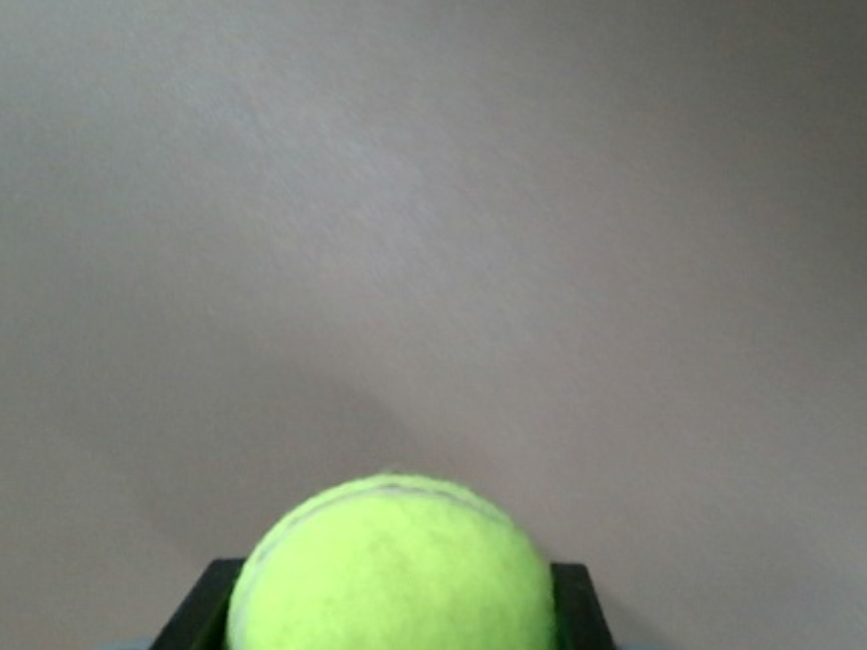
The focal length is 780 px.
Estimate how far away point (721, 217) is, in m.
0.215
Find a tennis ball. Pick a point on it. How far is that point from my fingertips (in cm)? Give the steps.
Where the fingertips would meet: at (403, 600), depth: about 16.4 cm
Tennis ball: at (394, 620), depth: about 12.4 cm
Ahead = object depth - fingertip depth = 12.4 - 16.4 = -4.0 cm
Right of the fingertips: about 0.1 cm
Down from the fingertips: about -1.1 cm
Total distance = sqrt(ahead^2 + right^2 + down^2) = sqrt((-4.0)^2 + 0.1^2 + (-1.1)^2) = 4.1 cm
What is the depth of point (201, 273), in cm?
22.7
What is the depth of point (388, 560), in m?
0.130
